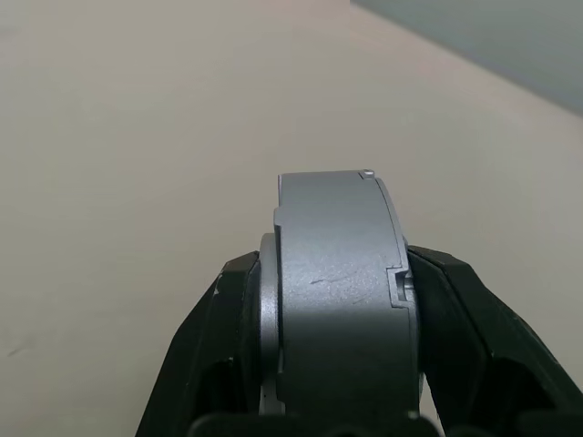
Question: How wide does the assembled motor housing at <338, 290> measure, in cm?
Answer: 3.3

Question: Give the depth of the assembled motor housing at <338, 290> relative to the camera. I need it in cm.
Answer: 7.7

